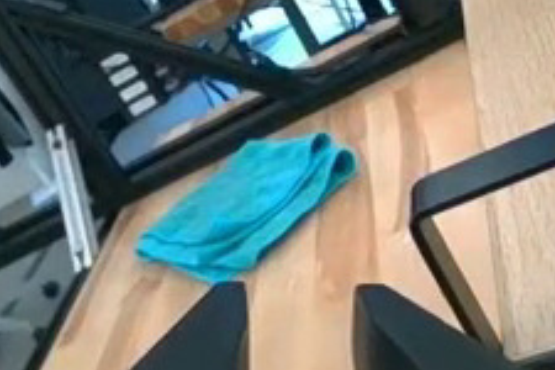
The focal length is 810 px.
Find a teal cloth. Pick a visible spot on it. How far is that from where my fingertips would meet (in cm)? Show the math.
Where the fingertips would meet: pixel (321, 320), depth ≈ 10.9 cm
Teal cloth: pixel (215, 233), depth ≈ 59.9 cm
Ahead = object depth - fingertip depth = 59.9 - 10.9 = 49.0 cm
Right of the fingertips ≈ -3.1 cm
Down from the fingertips ≈ 1.8 cm
Total distance = √(ahead² + right² + down²) = √(49.0² + (-3.1)² + 1.8²) = 49.1 cm
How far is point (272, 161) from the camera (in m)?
0.665
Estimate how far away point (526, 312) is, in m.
0.139
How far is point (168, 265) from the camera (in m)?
0.640
